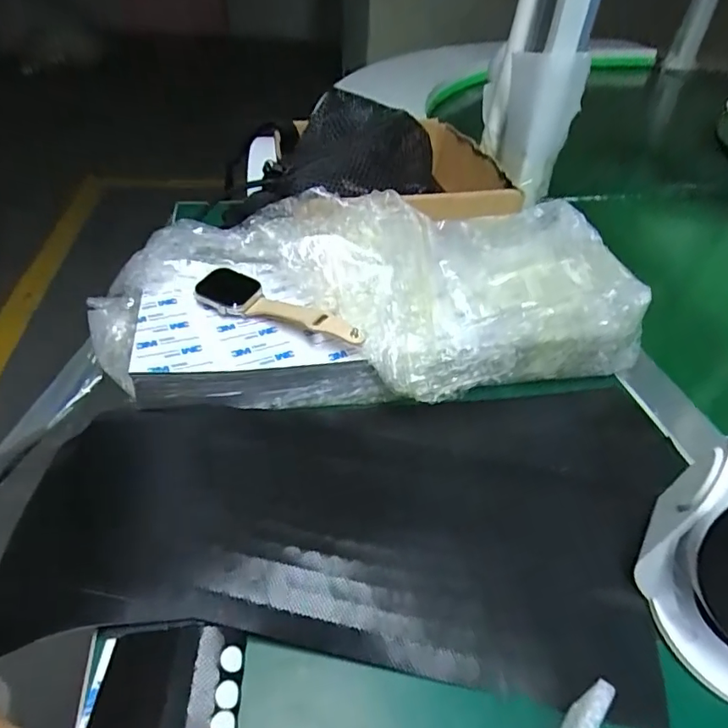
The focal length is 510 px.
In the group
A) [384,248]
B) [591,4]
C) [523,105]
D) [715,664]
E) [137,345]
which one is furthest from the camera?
[523,105]

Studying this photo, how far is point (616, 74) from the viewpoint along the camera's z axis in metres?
1.542

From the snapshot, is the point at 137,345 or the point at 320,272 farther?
the point at 320,272

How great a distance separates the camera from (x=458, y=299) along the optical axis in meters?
0.374

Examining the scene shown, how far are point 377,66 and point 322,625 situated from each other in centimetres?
121.4

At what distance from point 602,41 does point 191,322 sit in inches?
64.43

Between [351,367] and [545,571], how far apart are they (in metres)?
0.162

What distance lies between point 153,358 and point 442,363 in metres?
0.179

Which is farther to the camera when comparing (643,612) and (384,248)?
(384,248)

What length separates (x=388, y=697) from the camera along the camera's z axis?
22.2 cm

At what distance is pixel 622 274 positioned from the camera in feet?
1.149

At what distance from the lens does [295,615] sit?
0.765 feet

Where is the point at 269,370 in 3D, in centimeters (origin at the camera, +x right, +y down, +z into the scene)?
(-5.9, 0.4, 31.9)

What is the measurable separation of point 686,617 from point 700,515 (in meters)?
0.071

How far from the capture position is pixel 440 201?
1.364 feet

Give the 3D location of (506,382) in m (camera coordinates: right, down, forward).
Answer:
(0.103, 0.013, 0.364)

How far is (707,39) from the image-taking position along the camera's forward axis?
147.2cm

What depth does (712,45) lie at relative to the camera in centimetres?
148.7

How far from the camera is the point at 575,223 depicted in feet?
1.330

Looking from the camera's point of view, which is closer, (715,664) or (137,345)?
(715,664)

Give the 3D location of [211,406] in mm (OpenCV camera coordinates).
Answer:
(-99, 28, 327)

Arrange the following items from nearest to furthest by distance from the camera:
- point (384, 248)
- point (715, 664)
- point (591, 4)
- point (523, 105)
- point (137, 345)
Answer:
point (715, 664) → point (137, 345) → point (384, 248) → point (591, 4) → point (523, 105)

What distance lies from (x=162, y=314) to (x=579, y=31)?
42.0 cm
